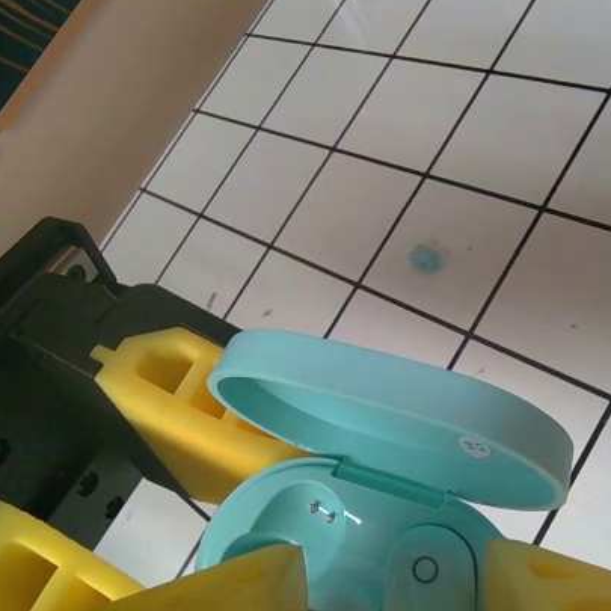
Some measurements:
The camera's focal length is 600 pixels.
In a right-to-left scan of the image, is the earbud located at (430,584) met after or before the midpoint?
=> Before
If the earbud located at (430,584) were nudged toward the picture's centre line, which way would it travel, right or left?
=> Left
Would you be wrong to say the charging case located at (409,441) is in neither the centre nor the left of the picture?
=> No
